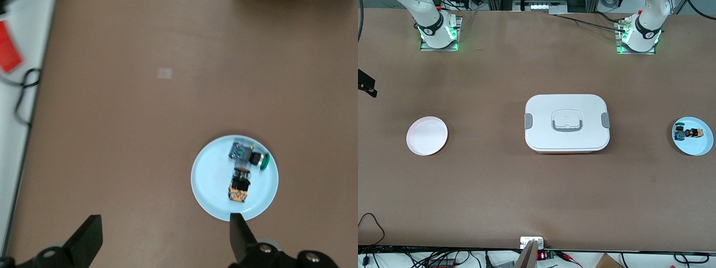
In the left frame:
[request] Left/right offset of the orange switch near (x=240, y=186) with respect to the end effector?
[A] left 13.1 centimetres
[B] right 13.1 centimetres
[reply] [B] right 13.1 centimetres
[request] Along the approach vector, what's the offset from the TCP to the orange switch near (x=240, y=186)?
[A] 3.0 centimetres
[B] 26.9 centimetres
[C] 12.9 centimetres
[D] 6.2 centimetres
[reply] [B] 26.9 centimetres
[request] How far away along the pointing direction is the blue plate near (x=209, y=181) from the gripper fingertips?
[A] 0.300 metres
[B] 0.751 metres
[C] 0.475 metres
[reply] [A] 0.300 metres
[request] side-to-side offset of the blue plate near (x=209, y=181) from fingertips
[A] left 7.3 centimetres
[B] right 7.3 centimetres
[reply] [B] right 7.3 centimetres
